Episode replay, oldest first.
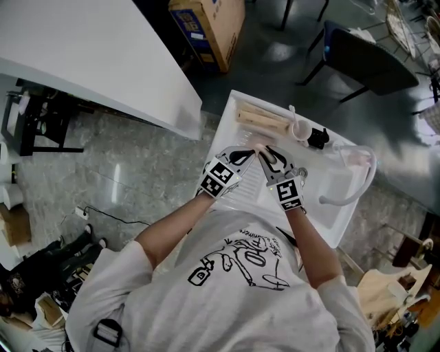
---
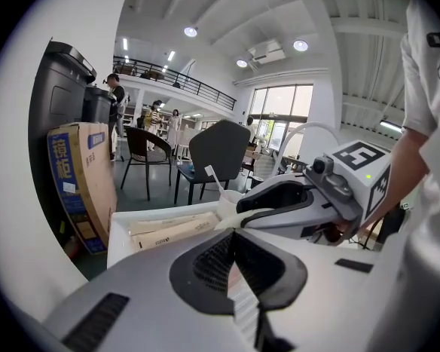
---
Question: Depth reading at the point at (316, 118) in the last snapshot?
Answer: 303.5 cm

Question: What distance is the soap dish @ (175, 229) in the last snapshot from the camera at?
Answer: 22.9 cm

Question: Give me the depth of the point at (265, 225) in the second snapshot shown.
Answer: 9.8 cm

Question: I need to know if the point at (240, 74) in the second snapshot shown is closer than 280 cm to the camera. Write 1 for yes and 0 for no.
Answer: 0

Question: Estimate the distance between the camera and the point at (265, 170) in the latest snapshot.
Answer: 185.1 cm

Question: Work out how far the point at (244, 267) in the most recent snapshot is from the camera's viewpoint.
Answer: 8.6 cm

